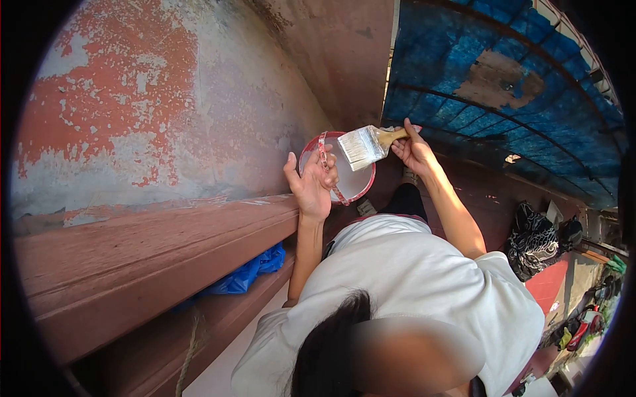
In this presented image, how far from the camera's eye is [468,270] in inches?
6.82

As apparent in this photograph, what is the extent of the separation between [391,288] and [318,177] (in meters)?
0.23

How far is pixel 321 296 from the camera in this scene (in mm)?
231

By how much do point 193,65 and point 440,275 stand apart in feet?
1.28

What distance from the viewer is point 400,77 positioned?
1.431 ft

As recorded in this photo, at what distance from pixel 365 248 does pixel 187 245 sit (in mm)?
226

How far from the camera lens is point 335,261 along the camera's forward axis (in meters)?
0.28

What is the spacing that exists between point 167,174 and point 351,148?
1.045ft

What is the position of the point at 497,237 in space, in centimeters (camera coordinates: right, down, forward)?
(140.1, 30.8, 117.1)

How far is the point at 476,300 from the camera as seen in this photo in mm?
134

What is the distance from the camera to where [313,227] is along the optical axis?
34.7cm

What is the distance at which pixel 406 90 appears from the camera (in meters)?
0.52

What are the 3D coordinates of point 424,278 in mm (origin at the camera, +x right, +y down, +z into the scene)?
(108, 85, 188)

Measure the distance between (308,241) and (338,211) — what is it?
1055 mm

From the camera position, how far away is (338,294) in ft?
0.73

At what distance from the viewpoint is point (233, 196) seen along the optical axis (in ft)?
1.16

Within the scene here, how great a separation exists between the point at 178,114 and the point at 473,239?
524 millimetres

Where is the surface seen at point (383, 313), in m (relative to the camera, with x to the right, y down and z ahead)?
(0.058, 0.110, 0.169)
